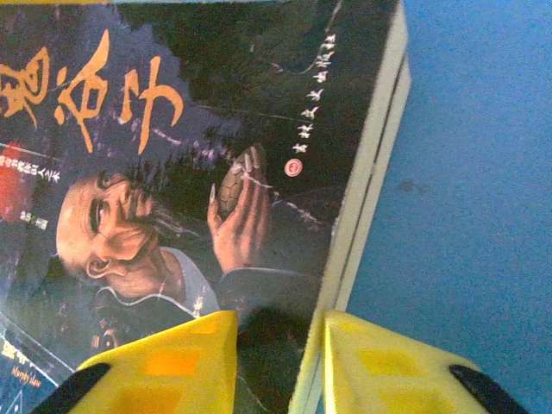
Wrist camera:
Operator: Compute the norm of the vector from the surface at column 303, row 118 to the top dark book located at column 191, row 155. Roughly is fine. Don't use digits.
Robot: Four centimetres.
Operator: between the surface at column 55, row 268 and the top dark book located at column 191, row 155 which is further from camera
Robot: The surface at column 55, row 268.
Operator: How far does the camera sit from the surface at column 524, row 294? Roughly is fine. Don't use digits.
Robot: Nine centimetres.
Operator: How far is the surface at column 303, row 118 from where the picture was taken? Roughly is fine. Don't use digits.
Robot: Nine centimetres.
